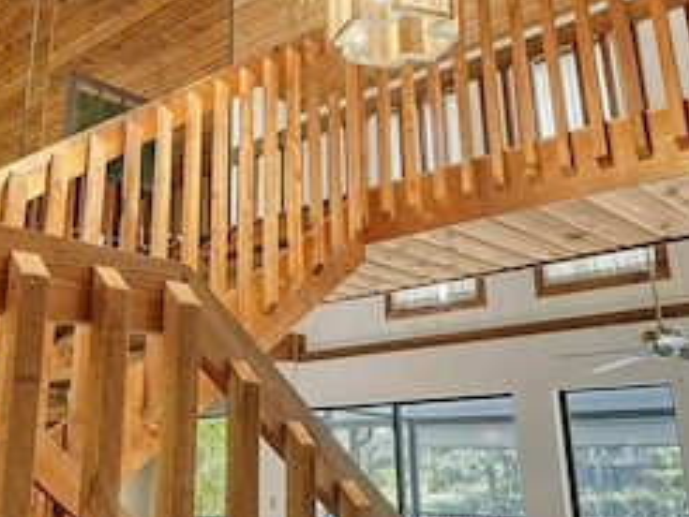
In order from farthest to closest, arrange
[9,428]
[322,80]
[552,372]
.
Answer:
1. [552,372]
2. [322,80]
3. [9,428]

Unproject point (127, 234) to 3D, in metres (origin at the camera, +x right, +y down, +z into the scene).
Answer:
(-0.88, -0.10, 3.27)

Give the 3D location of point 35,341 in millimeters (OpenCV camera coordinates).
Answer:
(-515, 134, 1346)

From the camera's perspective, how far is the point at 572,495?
7024 millimetres

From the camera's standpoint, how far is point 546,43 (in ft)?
11.9

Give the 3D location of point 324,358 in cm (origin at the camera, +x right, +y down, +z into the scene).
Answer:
(-23, 101, 876)

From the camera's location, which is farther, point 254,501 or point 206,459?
point 206,459

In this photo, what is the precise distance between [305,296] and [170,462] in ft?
7.41

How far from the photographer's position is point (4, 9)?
5.40 metres

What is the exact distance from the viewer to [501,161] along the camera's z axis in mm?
3852

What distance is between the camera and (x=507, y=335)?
747 cm

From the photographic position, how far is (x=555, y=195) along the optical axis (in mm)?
3720

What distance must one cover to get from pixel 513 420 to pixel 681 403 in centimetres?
142

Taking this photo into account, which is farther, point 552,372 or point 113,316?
point 552,372

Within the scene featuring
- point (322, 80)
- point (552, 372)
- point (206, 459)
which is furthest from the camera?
point (206, 459)

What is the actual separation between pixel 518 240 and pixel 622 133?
0.89m

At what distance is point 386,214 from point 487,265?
89 cm

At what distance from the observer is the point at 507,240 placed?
4298 mm

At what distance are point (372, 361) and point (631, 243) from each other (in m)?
4.34

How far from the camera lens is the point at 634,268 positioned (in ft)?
22.7

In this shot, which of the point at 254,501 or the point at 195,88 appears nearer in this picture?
the point at 254,501

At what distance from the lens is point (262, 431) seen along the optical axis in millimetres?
1890

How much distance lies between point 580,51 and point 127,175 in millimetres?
2045
